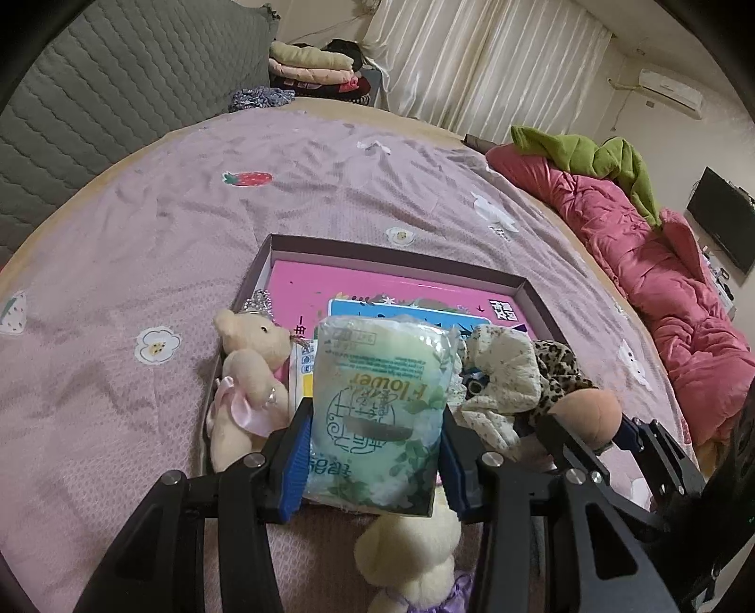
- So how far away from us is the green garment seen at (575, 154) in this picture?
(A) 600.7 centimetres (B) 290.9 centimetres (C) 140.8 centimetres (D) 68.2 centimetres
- (D) 68.2 centimetres
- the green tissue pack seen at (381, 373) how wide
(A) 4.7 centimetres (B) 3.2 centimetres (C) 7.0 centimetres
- (A) 4.7 centimetres
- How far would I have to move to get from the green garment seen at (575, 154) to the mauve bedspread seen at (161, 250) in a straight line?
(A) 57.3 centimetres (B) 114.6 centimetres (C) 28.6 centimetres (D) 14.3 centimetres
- (B) 114.6 centimetres
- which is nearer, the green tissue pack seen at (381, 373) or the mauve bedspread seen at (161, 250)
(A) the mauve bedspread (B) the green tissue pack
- (B) the green tissue pack
